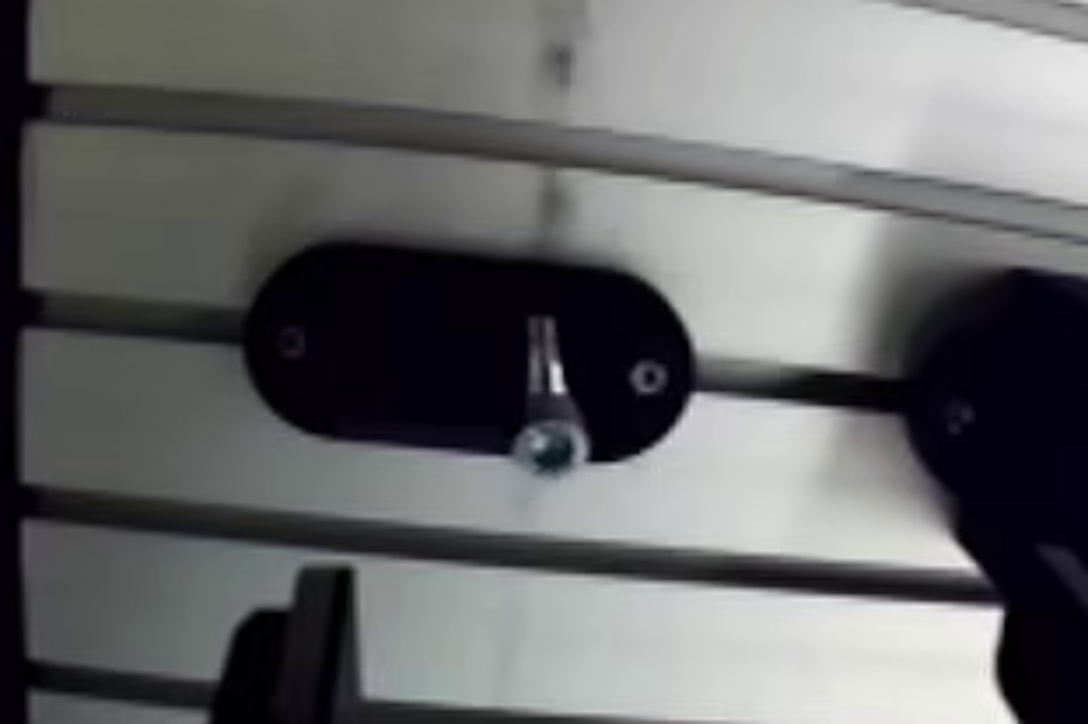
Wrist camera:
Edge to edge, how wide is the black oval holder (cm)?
5 cm
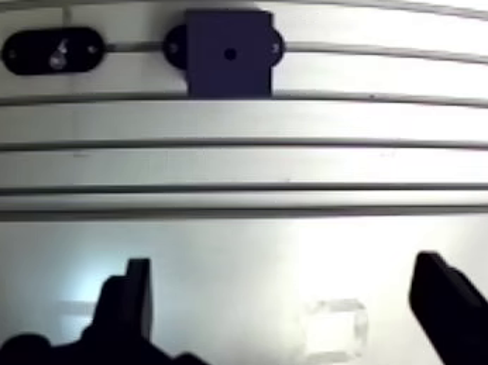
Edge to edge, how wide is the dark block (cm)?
7 cm
